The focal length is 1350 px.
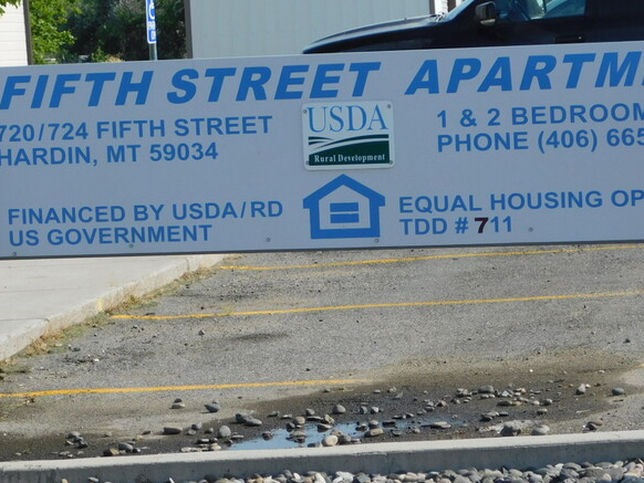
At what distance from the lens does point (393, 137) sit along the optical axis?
5.45m

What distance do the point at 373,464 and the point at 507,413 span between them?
1394mm

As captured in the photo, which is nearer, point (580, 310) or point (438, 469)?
point (438, 469)

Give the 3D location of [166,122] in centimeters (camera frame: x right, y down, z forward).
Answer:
(-64, -49, 555)

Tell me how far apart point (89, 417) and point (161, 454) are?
4.68ft

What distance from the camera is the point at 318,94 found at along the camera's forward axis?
5481mm

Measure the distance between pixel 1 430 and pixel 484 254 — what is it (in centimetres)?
614

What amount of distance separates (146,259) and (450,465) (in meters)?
7.38

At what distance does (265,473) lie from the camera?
5732 mm

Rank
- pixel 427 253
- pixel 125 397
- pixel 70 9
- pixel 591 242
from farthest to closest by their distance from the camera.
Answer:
1. pixel 70 9
2. pixel 427 253
3. pixel 125 397
4. pixel 591 242

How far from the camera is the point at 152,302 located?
1099 cm

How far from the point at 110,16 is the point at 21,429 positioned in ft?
242

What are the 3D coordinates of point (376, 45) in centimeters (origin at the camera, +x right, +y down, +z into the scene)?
(54, -194, 1337)

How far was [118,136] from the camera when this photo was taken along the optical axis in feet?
18.3

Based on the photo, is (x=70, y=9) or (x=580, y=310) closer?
(x=580, y=310)

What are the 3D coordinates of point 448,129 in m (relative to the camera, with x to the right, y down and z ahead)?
(0.51, -0.45, 5.45)

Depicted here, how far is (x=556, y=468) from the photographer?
5543 millimetres

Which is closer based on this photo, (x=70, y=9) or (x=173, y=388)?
(x=173, y=388)

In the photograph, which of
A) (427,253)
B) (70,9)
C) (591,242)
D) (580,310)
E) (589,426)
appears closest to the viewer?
(591,242)

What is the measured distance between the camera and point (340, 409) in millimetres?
7135

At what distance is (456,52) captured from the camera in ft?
17.9

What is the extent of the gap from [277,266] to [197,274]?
75 centimetres

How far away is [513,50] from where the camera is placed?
5411mm
